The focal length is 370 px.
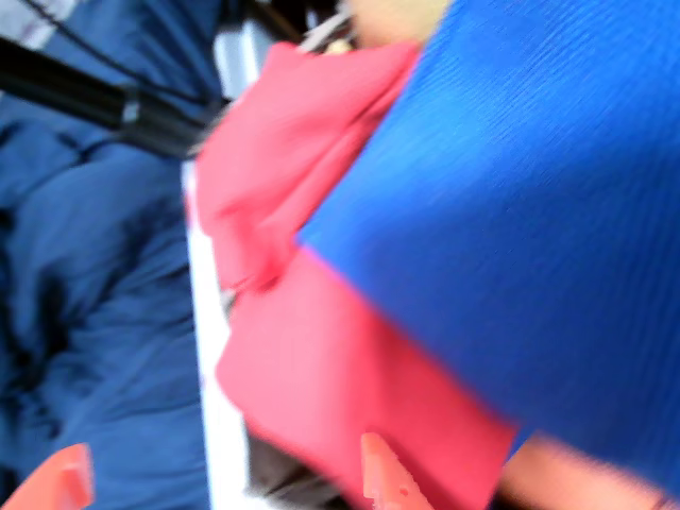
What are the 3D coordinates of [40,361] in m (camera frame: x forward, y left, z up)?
(0.359, 0.290, -0.099)

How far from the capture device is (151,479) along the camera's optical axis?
0.275m

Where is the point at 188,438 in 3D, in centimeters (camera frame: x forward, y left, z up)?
(26.8, 10.8, -12.9)

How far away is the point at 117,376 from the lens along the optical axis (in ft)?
1.000

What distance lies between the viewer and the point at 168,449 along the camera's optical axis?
10.73 inches

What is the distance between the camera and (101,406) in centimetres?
31.0

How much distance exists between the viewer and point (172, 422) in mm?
273

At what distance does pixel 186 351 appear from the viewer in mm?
280

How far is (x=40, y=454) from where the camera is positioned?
1.174ft

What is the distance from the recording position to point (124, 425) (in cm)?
29.2

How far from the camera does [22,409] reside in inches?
14.61
